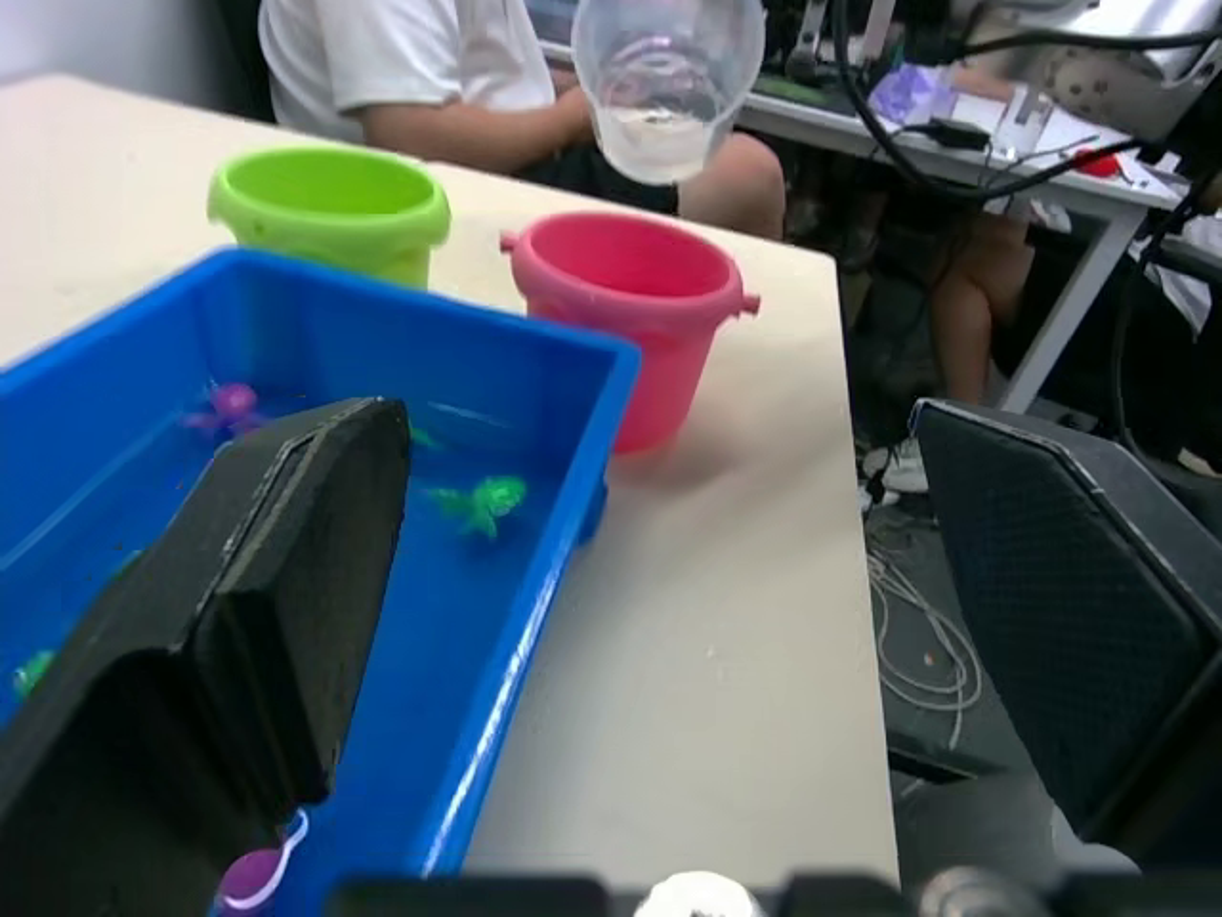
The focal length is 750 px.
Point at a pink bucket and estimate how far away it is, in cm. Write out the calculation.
Location: (592, 256)
Opposite edges: (584, 213), (696, 389)
Apparent size = sqrt((696 - 584)^2 + (389 - 213)^2) = 209 px
Actual size ≈ 10.8 cm
Distance = focal length * actual size / apparent size = 750 * 10.8 / 209 = 38.8 cm
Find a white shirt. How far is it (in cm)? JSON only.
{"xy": [340, 56], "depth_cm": 82.8}
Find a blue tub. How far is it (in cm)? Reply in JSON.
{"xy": [516, 396], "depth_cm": 32.0}
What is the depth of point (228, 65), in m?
0.92
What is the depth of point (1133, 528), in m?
0.06
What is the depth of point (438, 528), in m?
0.29
